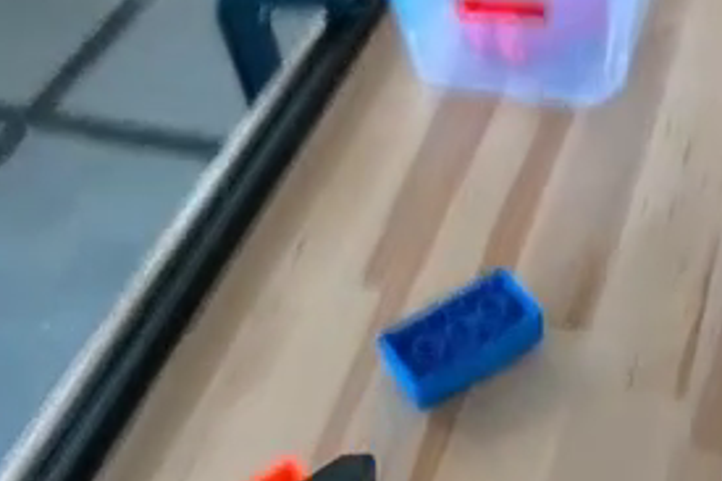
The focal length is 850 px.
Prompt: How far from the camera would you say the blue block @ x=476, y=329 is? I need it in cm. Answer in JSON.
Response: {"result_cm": 36}

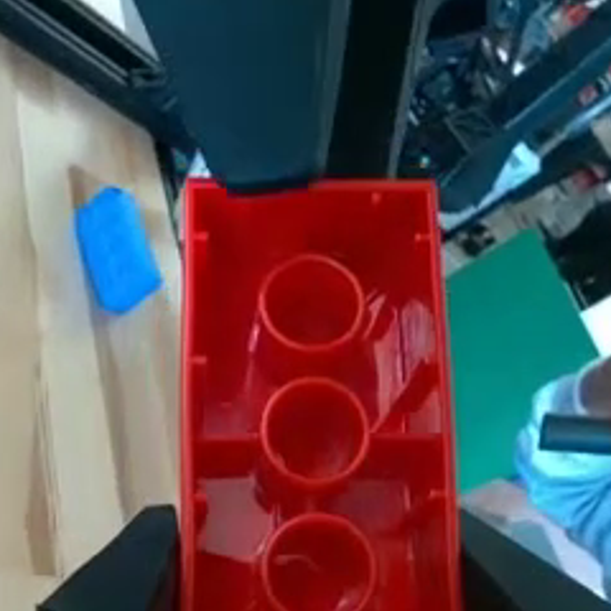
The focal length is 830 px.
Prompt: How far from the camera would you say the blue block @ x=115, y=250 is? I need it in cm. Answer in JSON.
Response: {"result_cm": 47}

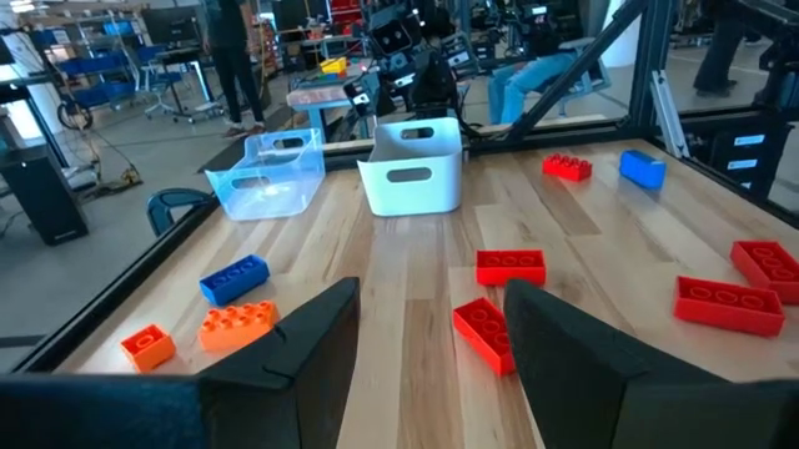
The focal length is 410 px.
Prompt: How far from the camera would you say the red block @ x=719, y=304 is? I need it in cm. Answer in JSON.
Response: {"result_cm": 30}

